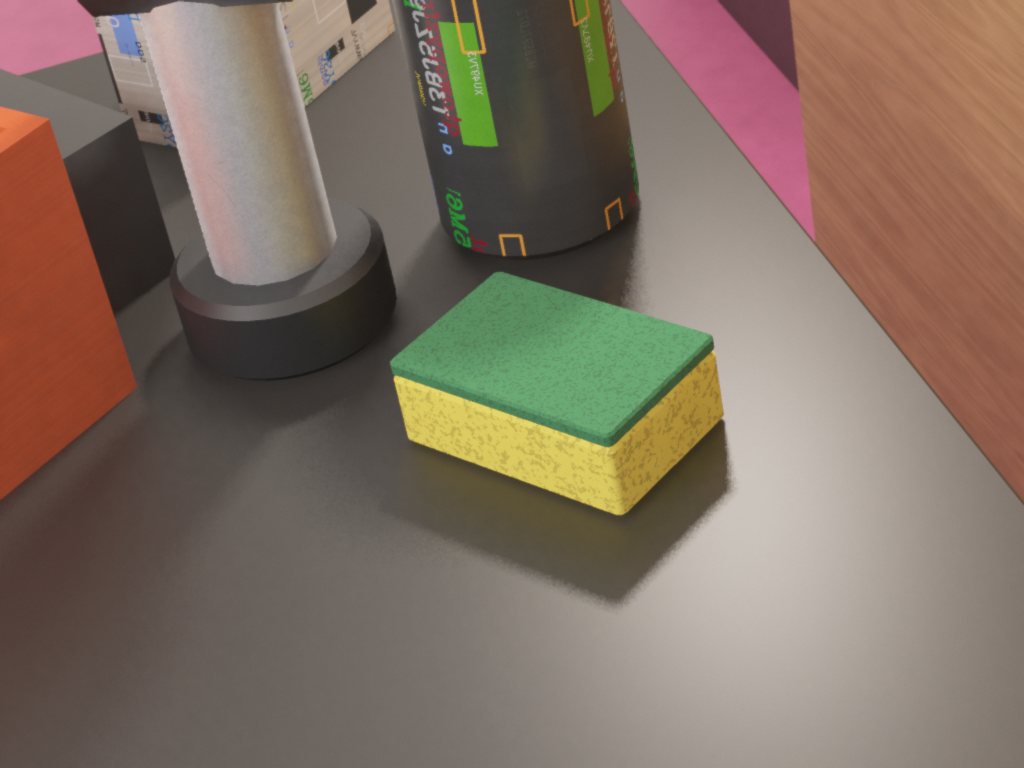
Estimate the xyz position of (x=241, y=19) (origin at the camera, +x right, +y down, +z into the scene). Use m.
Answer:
(-0.095, -0.128, 0.800)

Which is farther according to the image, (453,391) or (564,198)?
(564,198)

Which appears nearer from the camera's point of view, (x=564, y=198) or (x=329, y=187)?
(x=564, y=198)

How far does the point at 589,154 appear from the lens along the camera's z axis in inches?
34.73

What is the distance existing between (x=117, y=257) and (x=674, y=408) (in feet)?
0.876

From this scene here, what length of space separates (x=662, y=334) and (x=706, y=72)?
1.606m

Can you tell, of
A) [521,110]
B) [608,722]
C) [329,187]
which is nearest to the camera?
[608,722]

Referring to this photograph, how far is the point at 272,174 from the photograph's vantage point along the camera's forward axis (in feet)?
2.741

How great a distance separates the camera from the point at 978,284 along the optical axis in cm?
108.1

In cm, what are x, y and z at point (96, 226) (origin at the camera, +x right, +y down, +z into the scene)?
(-16.6, -6.3, 90.8)

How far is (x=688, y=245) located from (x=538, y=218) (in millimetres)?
61

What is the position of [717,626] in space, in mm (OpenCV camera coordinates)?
(65, 76, 718)

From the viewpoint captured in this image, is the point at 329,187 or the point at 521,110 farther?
the point at 329,187

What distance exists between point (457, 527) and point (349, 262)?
13.3cm

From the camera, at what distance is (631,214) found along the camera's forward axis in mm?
922

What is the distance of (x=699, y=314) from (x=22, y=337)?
250 millimetres

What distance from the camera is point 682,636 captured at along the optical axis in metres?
0.717

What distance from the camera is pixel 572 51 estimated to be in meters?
0.856

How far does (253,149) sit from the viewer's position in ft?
2.712

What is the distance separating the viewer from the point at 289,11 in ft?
3.342

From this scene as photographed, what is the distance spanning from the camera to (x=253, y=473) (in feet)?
2.703

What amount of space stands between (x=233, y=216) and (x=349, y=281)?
0.050 metres

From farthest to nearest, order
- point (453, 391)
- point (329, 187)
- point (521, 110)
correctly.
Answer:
1. point (329, 187)
2. point (521, 110)
3. point (453, 391)
